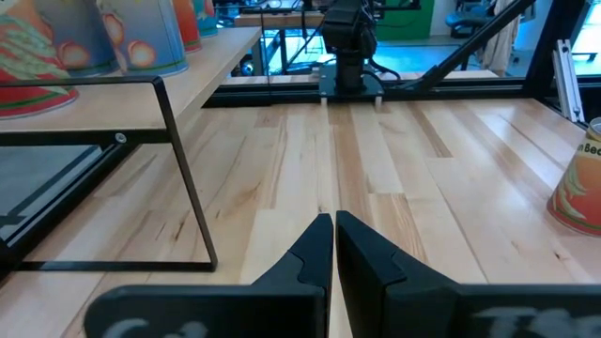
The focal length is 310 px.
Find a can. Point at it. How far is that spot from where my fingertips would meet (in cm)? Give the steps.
Where the fingertips would meet: pixel (331, 225), depth ≈ 11.0 cm
Can: pixel (141, 22), depth ≈ 27.0 cm
Forward = object depth − fingertip depth = 27.0 − 11.0 = 16.0 cm
Right of the fingertips ≈ -15.5 cm
Down from the fingertips ≈ -15.4 cm
Total distance = √(forward² + right² + down²) = √(16.0² + (-15.5)² + (-15.4)²) = 27.1 cm
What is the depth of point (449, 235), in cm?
31.4
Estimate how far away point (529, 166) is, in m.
0.409
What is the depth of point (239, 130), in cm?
52.9
